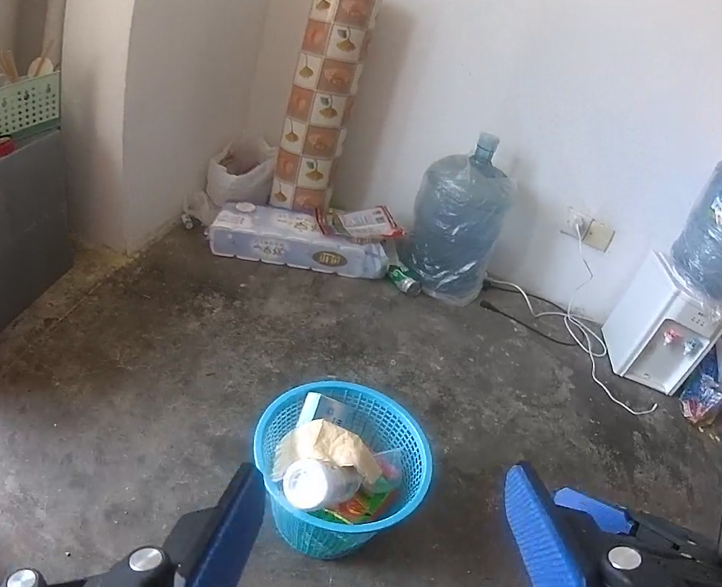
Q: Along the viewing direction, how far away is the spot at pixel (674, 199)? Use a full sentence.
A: The spot at pixel (674, 199) has a depth from the camera of 117.8cm.
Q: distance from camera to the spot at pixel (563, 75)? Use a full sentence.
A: The distance between the lens and the spot at pixel (563, 75) is 114.5cm.
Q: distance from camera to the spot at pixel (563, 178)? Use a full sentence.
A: In this image, the depth of the spot at pixel (563, 178) is roughly 128.8cm.
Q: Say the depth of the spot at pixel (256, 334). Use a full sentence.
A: The camera sees the spot at pixel (256, 334) at a depth of 104.7cm.
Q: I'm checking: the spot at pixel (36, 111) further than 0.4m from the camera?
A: Yes
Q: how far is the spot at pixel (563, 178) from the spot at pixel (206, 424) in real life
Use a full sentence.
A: The straight-line distance between the spot at pixel (206, 424) and the spot at pixel (563, 178) is 120.1cm.
